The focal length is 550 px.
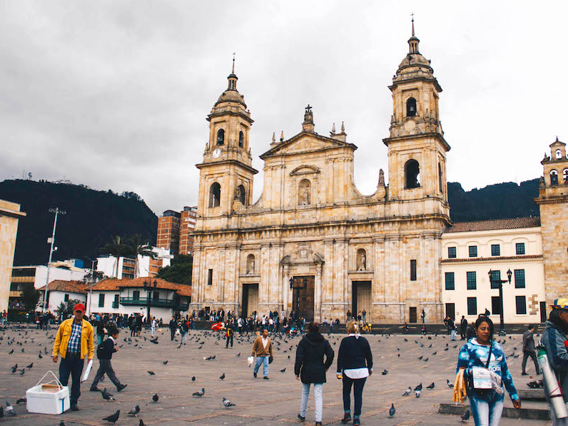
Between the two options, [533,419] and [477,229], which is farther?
[477,229]

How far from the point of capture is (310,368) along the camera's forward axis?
340 inches

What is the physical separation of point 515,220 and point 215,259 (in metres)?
26.8

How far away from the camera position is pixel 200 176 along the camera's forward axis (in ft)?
185

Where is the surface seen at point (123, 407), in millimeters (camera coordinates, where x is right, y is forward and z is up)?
(-2746, 9536, -3325)

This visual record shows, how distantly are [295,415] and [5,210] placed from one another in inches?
1796

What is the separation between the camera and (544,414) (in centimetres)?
838

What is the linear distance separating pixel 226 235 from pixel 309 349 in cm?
4470

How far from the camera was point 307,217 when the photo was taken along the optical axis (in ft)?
163

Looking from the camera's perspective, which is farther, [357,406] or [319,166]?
[319,166]

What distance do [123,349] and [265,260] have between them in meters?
26.1

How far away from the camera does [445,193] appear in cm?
4773

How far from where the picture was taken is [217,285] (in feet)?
171

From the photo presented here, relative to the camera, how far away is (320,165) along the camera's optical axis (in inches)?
1971

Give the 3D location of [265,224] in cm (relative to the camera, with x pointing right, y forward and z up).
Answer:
(-175, 5151, -106)

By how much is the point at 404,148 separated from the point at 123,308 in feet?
115

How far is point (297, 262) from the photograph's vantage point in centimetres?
4891

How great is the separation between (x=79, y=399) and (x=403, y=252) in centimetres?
3739

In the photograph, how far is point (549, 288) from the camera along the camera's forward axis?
1570 inches

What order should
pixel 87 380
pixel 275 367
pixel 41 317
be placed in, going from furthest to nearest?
1. pixel 41 317
2. pixel 275 367
3. pixel 87 380

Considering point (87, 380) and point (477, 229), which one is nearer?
point (87, 380)

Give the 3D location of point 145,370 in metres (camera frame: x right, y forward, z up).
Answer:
(-4.04, 16.23, -4.59)

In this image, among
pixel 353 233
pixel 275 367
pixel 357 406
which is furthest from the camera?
pixel 353 233
